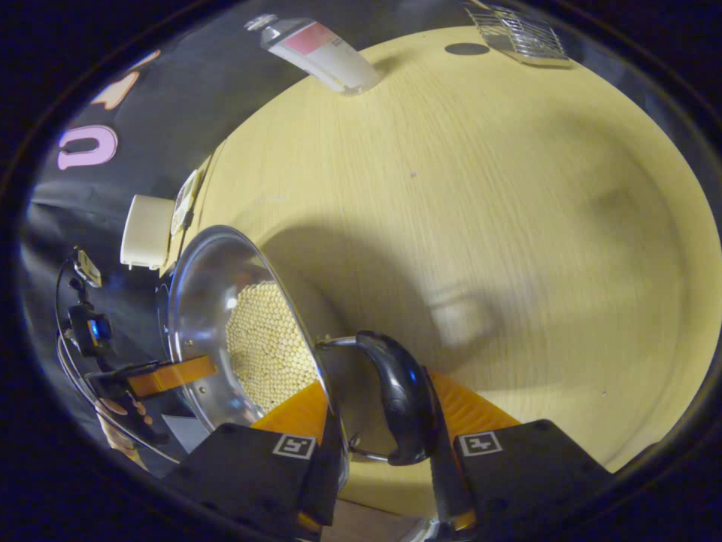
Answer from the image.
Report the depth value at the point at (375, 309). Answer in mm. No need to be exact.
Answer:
Approx. 176 millimetres.
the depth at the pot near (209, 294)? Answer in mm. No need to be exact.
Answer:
Approx. 245 millimetres.
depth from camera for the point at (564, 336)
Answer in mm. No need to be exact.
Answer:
Approx. 102 millimetres.
